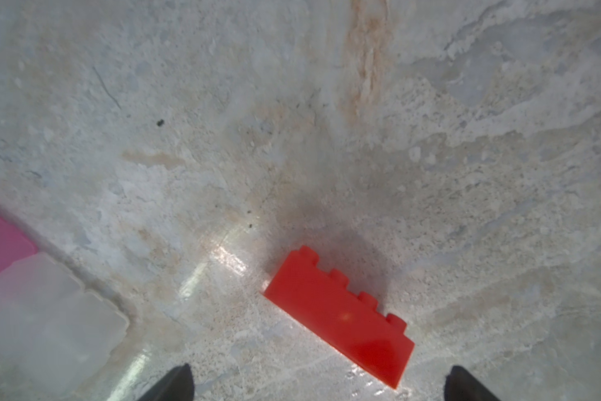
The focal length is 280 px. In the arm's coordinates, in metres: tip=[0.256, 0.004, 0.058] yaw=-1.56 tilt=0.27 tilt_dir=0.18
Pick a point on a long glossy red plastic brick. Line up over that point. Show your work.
Long glossy red plastic brick: at (342, 316)
Spot straight below the gripper: (319, 307)
Gap right in the image ≈ 0.010 m
Gap up in the image ≈ 0.012 m, ignoring height (the point only appears below the landing spot because of the viewpoint)
Image right, in the arm's axes = (cos(yaw), sin(yaw)) = (cos(-1.56), sin(-1.56)) = (0.011, -1.000)
Image up, in the arm's axes = (-sin(yaw), cos(yaw)) = (1.000, 0.011)
Move = gap right × image right + gap up × image up = 0.010 × (0.011, -1.000) + 0.012 × (1.000, 0.011) = (0.012, -0.010) m
Goal = tip + move = (0.256, 0.004) + (0.012, -0.010) = (0.268, -0.006) m
Length of the move = √(0.012² + (-0.010)²) = 0.016 m
Lined up before moving (within 0.02 m)? 0.016 < 0.02, so yes
